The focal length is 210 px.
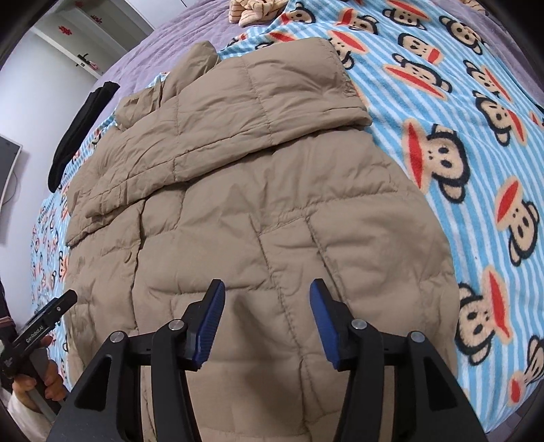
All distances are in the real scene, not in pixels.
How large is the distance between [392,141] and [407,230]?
3.80 inches

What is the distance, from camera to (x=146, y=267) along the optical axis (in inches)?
6.92

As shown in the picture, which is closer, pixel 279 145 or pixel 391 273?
pixel 391 273

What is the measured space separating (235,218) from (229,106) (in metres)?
0.12

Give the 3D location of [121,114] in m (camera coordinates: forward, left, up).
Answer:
(0.273, 0.272, 0.220)

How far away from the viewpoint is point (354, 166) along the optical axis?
139 mm

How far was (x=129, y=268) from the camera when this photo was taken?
183 mm

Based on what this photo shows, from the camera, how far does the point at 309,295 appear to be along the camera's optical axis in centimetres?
12.6

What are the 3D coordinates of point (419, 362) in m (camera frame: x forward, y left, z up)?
(0.048, -0.054, -0.046)

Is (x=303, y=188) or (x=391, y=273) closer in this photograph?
(x=391, y=273)

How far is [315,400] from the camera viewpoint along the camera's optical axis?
10.8 cm

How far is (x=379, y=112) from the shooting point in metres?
0.17

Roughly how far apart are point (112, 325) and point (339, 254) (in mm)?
232

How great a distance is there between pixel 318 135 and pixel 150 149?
18.7 cm

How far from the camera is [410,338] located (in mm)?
61

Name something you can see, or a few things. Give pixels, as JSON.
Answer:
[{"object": "blanket", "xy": [476, 153]}]

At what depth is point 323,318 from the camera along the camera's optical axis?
0.09 m
